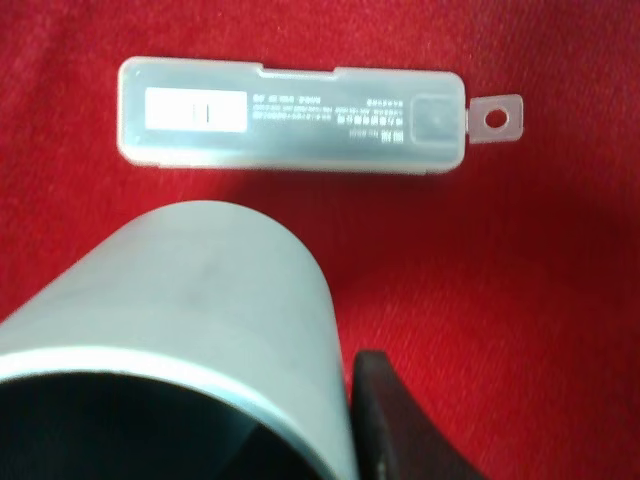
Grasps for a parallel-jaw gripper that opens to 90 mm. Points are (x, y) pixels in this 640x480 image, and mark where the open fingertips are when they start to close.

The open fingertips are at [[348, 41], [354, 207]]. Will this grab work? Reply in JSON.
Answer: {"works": true}

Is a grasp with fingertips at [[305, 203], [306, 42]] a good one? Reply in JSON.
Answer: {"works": true}

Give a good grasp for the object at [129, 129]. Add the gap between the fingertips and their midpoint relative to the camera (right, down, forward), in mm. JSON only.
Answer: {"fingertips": [[322, 45], [322, 202]], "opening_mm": 59, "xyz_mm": [1, -42, 227]}

